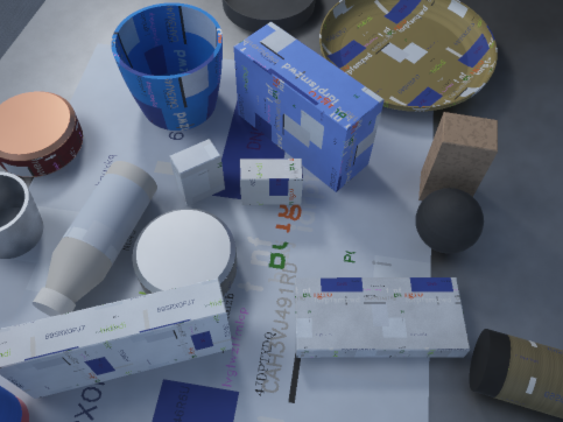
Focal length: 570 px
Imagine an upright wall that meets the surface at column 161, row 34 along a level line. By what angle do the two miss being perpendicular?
83°.
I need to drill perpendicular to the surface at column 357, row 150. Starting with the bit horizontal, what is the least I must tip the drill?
0°.
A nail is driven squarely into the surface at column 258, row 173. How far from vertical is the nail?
1°.
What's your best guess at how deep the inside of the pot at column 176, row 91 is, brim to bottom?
8cm.
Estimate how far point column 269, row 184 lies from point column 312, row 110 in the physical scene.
8cm.
